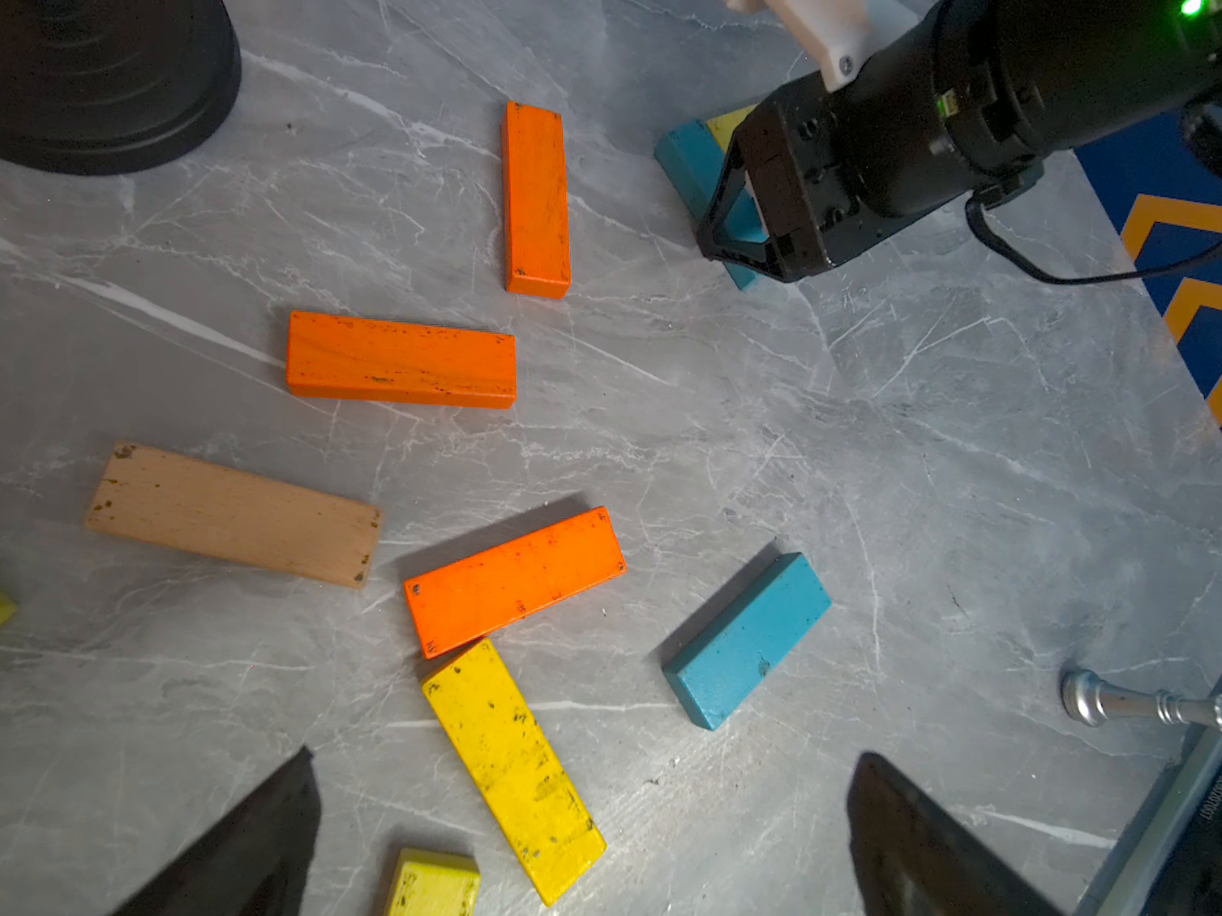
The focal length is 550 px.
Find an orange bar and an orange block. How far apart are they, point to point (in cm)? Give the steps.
Orange bar: at (511, 581), depth: about 22.0 cm
Orange block: at (354, 358), depth: about 21.7 cm
Difference across the image: about 10.4 cm
Depth difference = 22.0 - 21.7 = 0.3 cm
Straight-line distance = sqrt(difference across the image^2 + depth difference^2) = sqrt(10.4^2 + 0.3^2) = 10.4 cm
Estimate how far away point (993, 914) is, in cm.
6.6
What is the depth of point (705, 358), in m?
0.294
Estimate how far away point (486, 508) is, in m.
0.237
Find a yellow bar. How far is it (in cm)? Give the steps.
Pixel: (473, 693)
Opposite edges: (453, 660), (578, 879)
Span in pixels = sqrt((578 - 453)^2 + (879 - 660)^2) = 252 px
Real span: about 9.0 cm
Distance from the camera = focal length * real span / span in pixels = 550 * 9.0 / 252 = 19.6 cm
